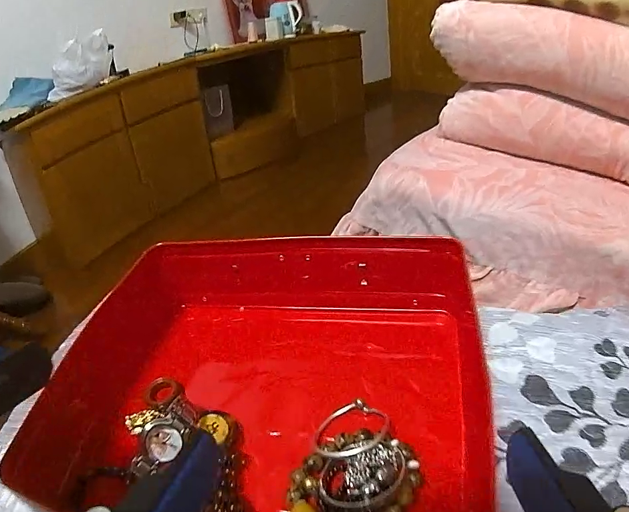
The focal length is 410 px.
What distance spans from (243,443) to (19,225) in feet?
6.07

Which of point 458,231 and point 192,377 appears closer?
point 192,377

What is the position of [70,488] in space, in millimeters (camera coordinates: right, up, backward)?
(-165, -138, -201)

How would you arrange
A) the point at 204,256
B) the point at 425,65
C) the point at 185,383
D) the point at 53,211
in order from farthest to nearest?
the point at 425,65 → the point at 53,211 → the point at 204,256 → the point at 185,383

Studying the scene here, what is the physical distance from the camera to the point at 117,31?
163.8 centimetres

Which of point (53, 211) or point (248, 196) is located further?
point (248, 196)

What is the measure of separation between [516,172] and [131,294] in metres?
0.65

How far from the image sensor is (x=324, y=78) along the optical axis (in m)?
2.31

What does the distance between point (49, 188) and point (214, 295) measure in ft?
4.15

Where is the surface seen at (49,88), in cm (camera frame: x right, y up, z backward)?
(-110.3, 73.8, -134.1)

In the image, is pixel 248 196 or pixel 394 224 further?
pixel 248 196

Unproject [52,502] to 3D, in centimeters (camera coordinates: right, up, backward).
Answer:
(-17.0, -14.0, -18.2)

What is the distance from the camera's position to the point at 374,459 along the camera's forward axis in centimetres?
19.5

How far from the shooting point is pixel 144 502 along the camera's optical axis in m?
0.07

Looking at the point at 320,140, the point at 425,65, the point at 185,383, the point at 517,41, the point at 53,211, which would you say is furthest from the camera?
the point at 425,65

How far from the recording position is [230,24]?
2.17 meters

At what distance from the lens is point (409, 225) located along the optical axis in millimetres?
685

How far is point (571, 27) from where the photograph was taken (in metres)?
0.55

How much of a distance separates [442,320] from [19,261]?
1898 mm

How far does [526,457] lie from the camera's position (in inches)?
3.30

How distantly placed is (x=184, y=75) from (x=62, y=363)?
5.335ft

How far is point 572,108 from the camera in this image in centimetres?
61.8

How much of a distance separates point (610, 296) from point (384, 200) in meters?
0.41
